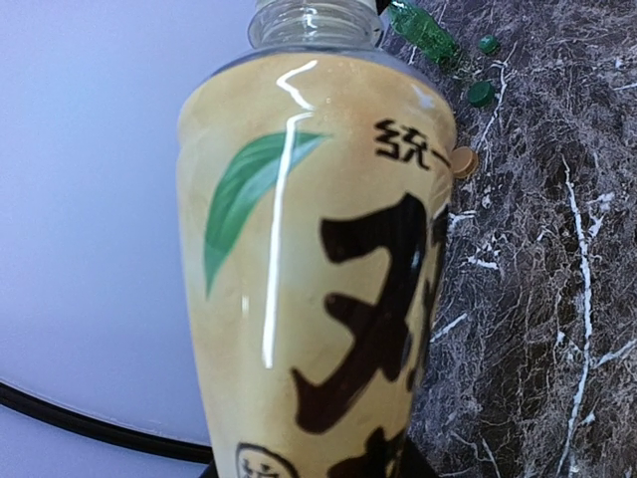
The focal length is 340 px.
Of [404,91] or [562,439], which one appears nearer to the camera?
[404,91]

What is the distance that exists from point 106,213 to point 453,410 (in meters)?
0.57

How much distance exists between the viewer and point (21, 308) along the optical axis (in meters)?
0.43

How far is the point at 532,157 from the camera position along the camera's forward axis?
0.30 meters

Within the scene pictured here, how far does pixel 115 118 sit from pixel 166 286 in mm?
316

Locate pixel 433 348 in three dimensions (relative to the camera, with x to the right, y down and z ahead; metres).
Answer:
(0.125, 0.109, 0.320)

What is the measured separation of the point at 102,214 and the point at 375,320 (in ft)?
1.92

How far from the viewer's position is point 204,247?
61 mm

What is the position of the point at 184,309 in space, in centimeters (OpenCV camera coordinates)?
(-22.6, 12.4, 57.8)

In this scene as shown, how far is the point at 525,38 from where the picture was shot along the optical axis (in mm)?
349

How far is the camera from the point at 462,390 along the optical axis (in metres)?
0.27

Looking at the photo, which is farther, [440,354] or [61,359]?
[61,359]

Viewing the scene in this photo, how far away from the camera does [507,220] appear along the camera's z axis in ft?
0.99

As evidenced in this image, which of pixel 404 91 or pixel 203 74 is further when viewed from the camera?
pixel 203 74

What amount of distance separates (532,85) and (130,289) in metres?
0.67

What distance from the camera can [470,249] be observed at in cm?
33.1

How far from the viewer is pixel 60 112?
461 mm

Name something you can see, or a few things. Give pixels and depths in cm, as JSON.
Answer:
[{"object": "green bottle", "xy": [423, 30], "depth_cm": 45.5}, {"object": "tan-labelled tea bottle", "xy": [318, 279], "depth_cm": 5.6}]
